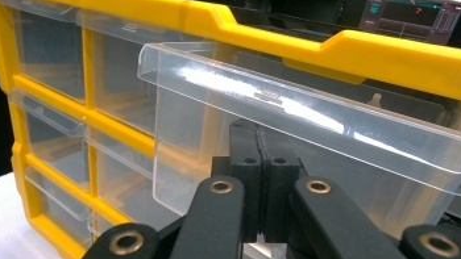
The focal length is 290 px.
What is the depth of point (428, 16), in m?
1.16
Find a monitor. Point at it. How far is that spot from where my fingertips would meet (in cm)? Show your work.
Where the fingertips would meet: pixel (252, 151), depth: about 11.2 cm
Monitor: pixel (403, 13), depth: about 117.5 cm
Ahead = object depth - fingertip depth = 117.5 - 11.2 = 106.3 cm
Right of the fingertips: about 71.0 cm
Down from the fingertips: about -51.0 cm
Total distance = sqrt(ahead^2 + right^2 + down^2) = sqrt(106.3^2 + 71.0^2 + (-51.0)^2) = 137.6 cm
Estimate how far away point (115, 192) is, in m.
0.27
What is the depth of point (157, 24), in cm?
17.3
